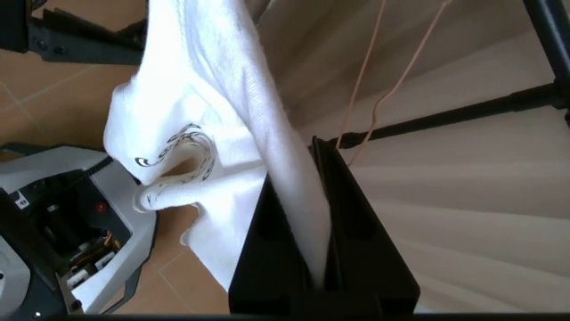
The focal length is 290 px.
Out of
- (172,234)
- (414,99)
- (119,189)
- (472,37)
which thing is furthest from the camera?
(172,234)

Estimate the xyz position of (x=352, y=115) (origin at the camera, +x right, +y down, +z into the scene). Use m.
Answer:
(0.222, -0.140, 0.900)

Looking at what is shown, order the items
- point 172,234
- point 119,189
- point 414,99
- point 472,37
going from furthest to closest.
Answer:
point 172,234 > point 119,189 > point 414,99 > point 472,37

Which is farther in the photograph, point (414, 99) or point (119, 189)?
point (119, 189)

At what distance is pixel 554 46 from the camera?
0.26 metres

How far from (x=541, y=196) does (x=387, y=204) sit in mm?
485

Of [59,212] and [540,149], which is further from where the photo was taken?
[59,212]

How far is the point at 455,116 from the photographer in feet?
1.25

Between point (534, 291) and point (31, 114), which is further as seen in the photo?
point (31, 114)

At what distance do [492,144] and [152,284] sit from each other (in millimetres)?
1238

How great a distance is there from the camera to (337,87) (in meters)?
0.89

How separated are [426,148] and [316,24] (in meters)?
0.45

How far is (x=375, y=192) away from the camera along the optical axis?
1.04 m

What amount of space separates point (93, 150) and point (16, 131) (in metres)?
0.35

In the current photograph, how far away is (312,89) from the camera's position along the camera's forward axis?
3.298 feet

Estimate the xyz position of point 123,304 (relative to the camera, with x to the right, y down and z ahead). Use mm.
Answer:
(-558, 511, 1001)

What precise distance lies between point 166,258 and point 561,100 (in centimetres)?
126.1

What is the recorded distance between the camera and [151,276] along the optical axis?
45.27 inches

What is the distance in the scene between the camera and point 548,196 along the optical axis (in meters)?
0.56

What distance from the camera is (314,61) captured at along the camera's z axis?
0.90 metres

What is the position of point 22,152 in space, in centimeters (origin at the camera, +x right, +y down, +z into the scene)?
(-72.7, -1.9, 79.7)

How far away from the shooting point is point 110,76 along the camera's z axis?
3.622ft

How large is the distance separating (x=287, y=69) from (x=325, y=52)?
252 millimetres
